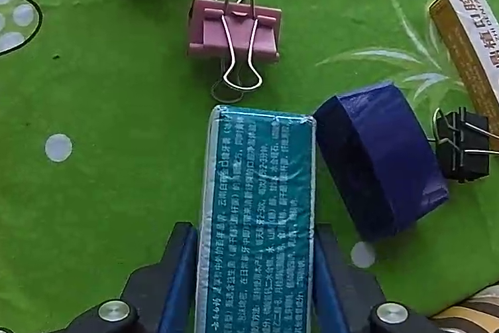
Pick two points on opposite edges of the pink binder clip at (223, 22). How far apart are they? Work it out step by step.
Actual span ≈ 3.2 cm
Opposite edges: (189, 21), (279, 25)
Span in the image = √((279 − 189)² + (25 − 21)²) = 90 px
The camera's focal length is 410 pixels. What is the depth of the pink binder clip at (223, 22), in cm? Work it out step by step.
Distance = focal length × actual span / span in the image = 410 × 3.2 / 90 = 14.6 cm
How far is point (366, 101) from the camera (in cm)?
13.0
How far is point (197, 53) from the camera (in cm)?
13.3
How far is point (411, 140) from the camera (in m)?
0.128
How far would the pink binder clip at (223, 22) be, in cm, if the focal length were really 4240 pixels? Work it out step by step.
Distance = focal length × actual span / span in the image = 4240 × 3.2 / 90 = 150.8 cm
